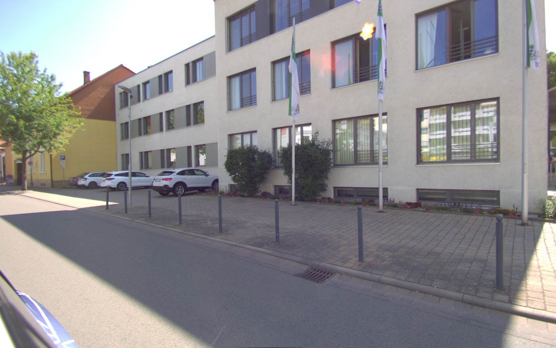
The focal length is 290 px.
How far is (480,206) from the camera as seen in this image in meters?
8.57

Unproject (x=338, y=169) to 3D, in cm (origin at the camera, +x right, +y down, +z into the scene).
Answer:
(271, -15, 1216)

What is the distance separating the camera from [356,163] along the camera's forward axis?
38.9 feet

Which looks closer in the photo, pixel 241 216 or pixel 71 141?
pixel 241 216

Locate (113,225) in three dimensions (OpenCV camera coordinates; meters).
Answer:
(-4.72, 1.51, 8.53)

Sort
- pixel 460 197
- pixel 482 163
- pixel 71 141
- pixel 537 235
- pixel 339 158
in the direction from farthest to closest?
pixel 71 141 → pixel 339 158 → pixel 460 197 → pixel 482 163 → pixel 537 235

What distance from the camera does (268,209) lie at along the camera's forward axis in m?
10.5

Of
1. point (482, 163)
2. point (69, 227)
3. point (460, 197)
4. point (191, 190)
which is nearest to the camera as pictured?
point (69, 227)

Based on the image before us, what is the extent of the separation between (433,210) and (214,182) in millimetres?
12735

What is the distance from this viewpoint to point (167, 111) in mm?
25403

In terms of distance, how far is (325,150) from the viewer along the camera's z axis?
11419mm

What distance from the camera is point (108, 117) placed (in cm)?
3186

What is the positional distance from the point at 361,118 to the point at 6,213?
1443cm

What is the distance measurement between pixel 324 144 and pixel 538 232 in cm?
693

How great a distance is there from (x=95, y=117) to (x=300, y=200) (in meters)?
28.2

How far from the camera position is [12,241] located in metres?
6.55

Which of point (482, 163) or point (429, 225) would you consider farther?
point (482, 163)

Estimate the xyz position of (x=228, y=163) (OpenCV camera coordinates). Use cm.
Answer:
(-214, -45, 1376)

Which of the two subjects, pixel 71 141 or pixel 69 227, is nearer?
pixel 69 227

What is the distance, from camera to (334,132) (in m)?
12.5

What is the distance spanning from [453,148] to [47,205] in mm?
18116

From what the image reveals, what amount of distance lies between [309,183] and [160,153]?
19.4 meters

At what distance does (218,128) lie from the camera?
17.1m
